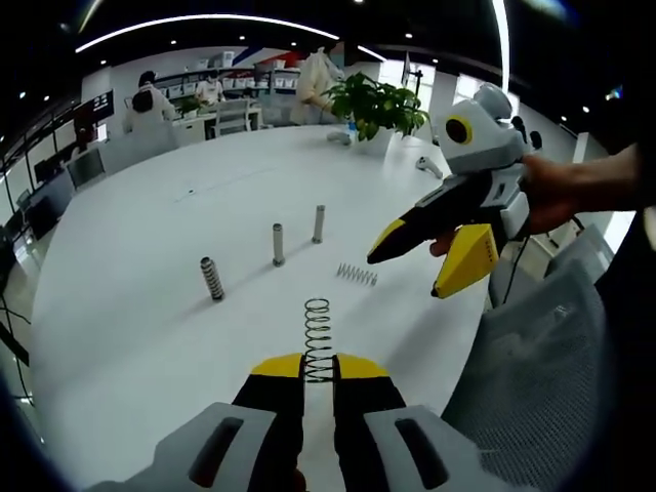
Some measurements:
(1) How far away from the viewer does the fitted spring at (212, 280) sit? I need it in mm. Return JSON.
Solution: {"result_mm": 205}
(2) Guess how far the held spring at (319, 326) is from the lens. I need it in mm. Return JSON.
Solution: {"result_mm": 221}
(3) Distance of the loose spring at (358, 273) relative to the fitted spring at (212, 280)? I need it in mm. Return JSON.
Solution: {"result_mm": 181}
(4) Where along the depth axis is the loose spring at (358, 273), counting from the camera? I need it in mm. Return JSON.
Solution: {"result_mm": 285}
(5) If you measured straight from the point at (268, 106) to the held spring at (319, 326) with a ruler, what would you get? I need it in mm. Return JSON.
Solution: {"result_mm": 2655}
